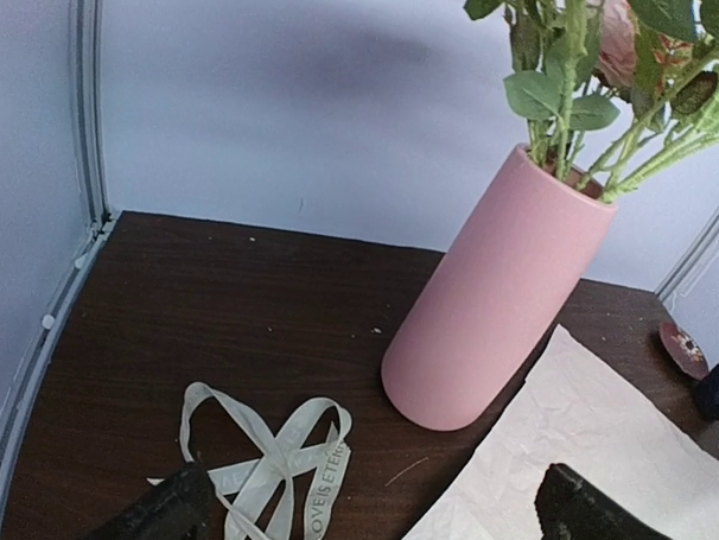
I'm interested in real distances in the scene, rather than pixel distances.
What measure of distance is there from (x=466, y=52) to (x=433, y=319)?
346 millimetres

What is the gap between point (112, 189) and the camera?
19.82 inches

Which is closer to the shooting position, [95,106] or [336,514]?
[336,514]

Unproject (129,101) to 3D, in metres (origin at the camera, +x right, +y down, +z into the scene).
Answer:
(-0.297, -0.220, 0.430)

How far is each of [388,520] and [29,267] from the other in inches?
18.31

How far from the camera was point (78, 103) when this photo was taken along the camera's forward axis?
1.292 ft

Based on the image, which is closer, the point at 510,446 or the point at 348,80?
the point at 510,446

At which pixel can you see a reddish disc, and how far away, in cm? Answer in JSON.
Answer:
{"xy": [682, 348], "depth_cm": 62.7}

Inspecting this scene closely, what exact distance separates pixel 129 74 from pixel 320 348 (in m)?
0.416

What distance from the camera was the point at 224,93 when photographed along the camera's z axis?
1.468 feet

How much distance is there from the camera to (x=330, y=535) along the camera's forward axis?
27.9 centimetres

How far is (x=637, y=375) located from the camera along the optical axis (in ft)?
1.755

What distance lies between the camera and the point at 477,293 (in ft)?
0.941

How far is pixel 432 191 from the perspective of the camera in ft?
1.884

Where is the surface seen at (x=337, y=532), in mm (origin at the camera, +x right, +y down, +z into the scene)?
(-20, 217, 283)

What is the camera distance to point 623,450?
0.409 m

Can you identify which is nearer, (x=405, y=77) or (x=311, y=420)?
(x=311, y=420)

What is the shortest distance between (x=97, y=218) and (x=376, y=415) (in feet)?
1.563
